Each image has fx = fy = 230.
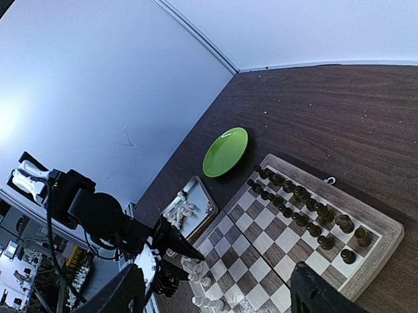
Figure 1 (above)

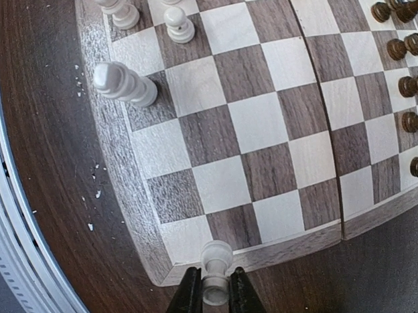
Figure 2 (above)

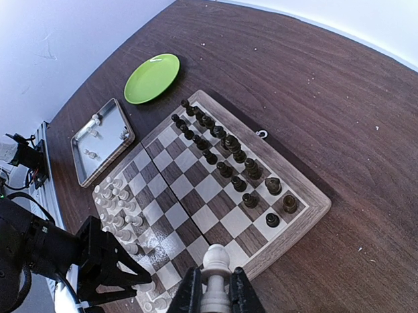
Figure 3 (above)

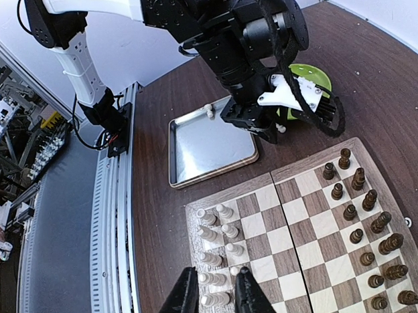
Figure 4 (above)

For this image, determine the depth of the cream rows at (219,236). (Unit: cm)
It's roughly 30.1 cm from the lens.
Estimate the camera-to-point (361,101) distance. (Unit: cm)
33.2 cm, roughly.
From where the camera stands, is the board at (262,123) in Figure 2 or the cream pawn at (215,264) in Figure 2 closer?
The cream pawn sits closer.
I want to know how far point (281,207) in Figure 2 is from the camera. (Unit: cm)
I'd say 13.5 cm.
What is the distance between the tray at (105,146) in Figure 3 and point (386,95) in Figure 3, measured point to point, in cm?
It's about 55.3 cm.
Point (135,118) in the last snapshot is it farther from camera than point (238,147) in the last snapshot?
Yes
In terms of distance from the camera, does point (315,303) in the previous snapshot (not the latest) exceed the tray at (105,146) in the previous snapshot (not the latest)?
No
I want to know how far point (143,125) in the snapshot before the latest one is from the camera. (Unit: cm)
Looks like 45.1 cm.
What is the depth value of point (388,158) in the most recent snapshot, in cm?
That's 26.3 cm.
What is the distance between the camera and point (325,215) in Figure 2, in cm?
It's roughly 13.5 cm from the lens.
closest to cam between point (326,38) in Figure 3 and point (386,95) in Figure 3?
That would be point (386,95) in Figure 3.
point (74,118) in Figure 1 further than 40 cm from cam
Yes
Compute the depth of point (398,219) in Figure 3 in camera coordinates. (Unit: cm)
Roughly 21.0 cm.
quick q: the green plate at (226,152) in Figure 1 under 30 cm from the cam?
No
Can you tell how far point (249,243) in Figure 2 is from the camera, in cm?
Roughly 13.9 cm from the viewpoint.
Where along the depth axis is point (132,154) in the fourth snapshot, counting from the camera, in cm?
Point (132,154) in the fourth snapshot sits about 53.2 cm away.
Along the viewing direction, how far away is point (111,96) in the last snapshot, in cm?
It's 53.7 cm away.
